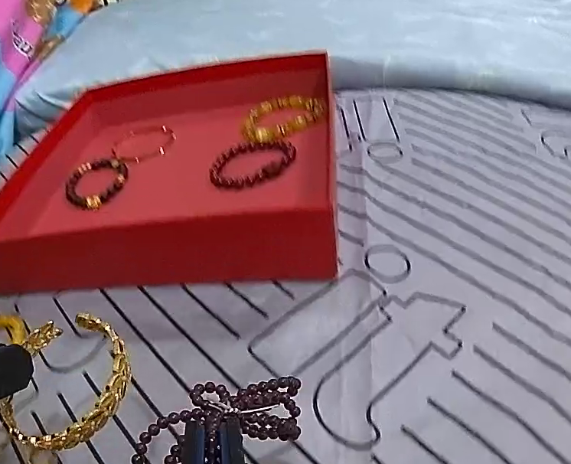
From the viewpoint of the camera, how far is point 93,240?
24.6cm

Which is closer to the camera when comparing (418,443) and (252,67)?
(418,443)

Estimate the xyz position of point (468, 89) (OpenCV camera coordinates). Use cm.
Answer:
(17.5, -13.9, 41.4)

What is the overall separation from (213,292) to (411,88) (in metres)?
0.290

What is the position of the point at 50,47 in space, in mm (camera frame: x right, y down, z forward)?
(-344, -303, 634)

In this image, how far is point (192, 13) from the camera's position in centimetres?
63.7

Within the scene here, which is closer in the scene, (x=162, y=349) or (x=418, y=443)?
(x=418, y=443)

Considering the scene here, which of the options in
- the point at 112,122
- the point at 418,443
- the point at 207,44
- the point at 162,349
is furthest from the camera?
the point at 207,44

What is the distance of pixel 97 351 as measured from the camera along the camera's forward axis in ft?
0.783

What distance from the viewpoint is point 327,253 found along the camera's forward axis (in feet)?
0.796

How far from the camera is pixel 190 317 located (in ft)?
0.819

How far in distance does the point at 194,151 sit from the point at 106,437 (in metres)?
0.254

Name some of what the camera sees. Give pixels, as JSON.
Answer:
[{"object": "purple beads", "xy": [249, 410]}]

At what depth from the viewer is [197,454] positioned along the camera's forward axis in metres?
0.097

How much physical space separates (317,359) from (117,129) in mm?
339

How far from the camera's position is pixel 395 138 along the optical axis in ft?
1.193

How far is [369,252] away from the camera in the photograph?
0.886 ft

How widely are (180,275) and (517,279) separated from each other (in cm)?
19.0
